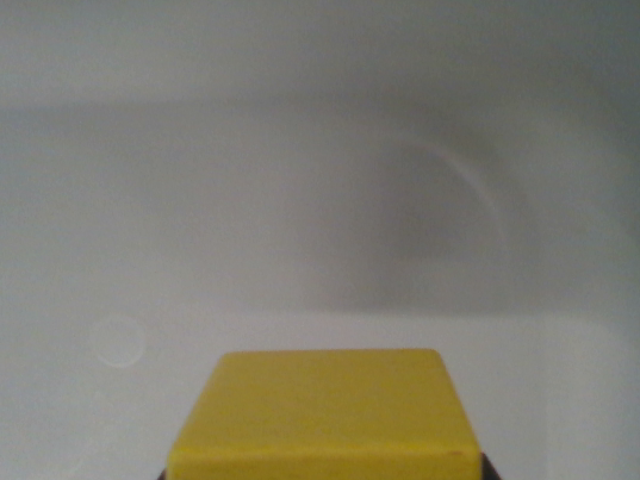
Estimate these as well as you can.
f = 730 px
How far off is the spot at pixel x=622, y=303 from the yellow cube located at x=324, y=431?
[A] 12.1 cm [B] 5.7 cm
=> A
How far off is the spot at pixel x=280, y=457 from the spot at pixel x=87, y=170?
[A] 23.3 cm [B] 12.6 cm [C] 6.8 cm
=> B
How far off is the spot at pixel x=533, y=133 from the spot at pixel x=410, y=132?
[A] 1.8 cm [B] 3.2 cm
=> B
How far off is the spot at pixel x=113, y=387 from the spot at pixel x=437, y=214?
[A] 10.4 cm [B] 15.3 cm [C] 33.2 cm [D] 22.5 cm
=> A
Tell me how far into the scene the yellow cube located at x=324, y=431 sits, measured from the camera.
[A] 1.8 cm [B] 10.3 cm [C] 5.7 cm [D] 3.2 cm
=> B
